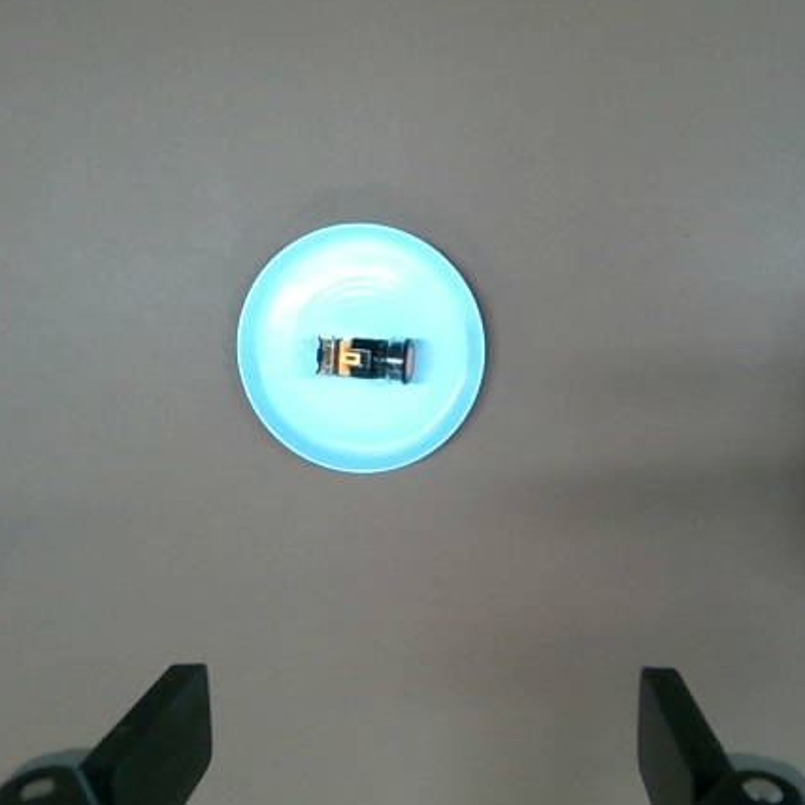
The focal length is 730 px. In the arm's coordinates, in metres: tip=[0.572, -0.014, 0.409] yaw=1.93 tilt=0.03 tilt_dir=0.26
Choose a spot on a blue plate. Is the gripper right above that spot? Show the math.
Blue plate: pixel (361, 417)
Where the gripper would land: (458, 449)
Offset right in the image ≈ -0.075 m
Offset up in the image ≈ 0.027 m
Image right, in the arm's axes = (cos(yaw), sin(yaw)) = (cos(1.93), sin(1.93)) = (-0.352, 0.936)
Image up, in the arm's axes = (-sin(yaw), cos(yaw)) = (-0.936, -0.352)
Move = offset right × image right + offset up × image up = -0.075 × (-0.352, 0.936) + 0.027 × (-0.936, -0.352) = (0.001, -0.080) m
New position = tip + move = (0.572, -0.014) + (0.001, -0.080) = (0.573, -0.094) m
Length of the move = √(0.001² + (-0.080)²) = 0.080 m
Lined up (within 0.02 m)? 0.080 ≥ 0.02, so no
